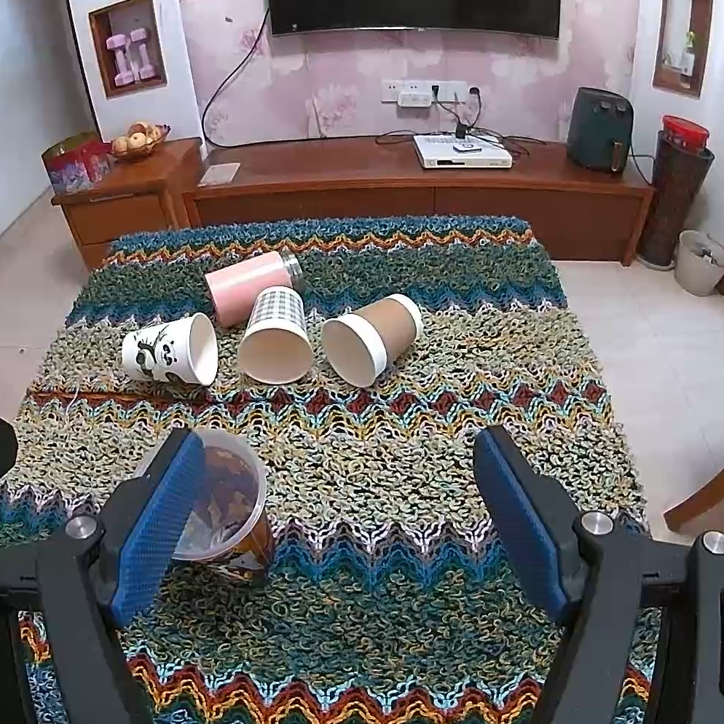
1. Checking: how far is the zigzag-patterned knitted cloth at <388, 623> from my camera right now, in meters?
I'd estimate 0.271 meters.
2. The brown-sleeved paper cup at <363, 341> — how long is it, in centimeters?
Around 10.0 centimeters, longest side.
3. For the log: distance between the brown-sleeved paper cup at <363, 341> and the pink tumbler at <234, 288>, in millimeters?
Approximately 171 millimeters.
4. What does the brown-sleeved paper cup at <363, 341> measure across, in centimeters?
6.2 centimeters wide.
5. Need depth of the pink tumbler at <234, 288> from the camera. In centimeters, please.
The camera is 48.5 centimeters from the pink tumbler at <234, 288>.
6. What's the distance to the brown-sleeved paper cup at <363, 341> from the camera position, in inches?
The brown-sleeved paper cup at <363, 341> sits about 15.7 inches away.
